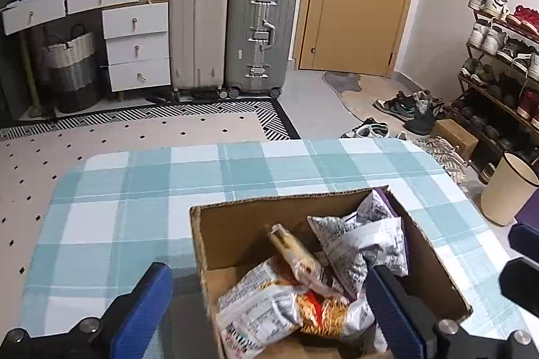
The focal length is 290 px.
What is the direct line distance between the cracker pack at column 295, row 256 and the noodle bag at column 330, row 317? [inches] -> Looks like 2.6 inches.
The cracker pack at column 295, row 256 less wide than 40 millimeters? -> yes
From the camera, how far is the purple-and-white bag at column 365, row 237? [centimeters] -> Depth: 22.1 centimeters.
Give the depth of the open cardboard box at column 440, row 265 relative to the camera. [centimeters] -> Roughly 21.1 centimeters.
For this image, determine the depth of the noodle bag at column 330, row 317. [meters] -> Maybe 0.222 meters.
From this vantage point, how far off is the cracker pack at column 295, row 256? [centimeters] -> Its depth is about 21.7 centimeters.
